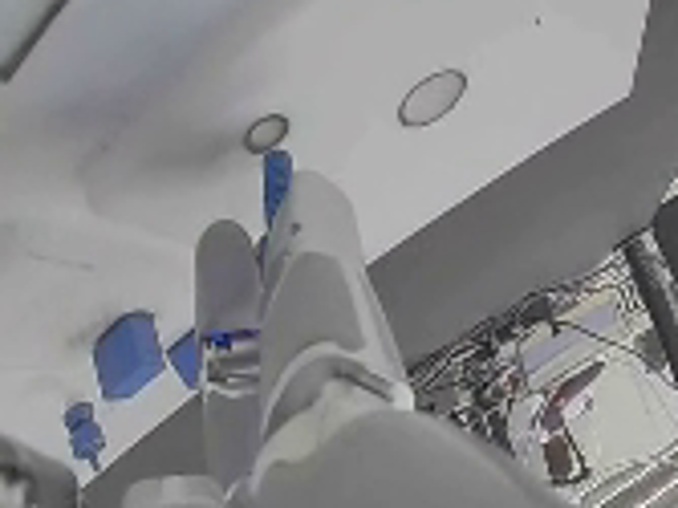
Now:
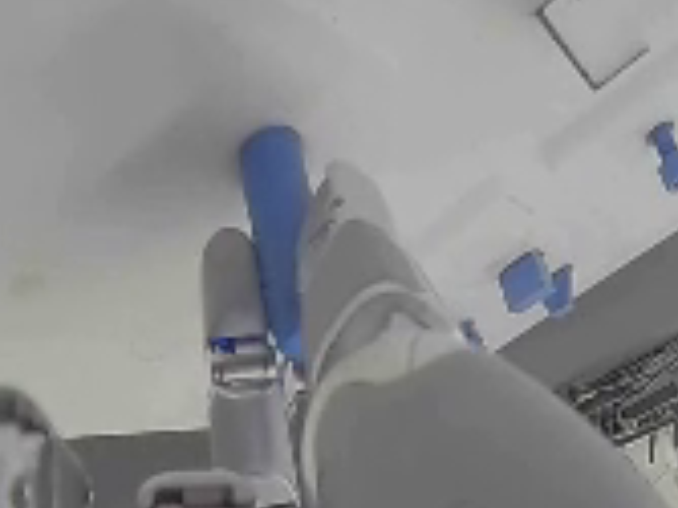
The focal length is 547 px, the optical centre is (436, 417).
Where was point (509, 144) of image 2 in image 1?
out of view
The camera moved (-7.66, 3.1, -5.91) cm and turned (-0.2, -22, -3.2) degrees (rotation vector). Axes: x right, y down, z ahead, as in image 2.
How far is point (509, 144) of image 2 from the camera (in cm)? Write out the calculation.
In image 1: out of view, so can't triangulate
Estimated depth ≈ 17.7 cm
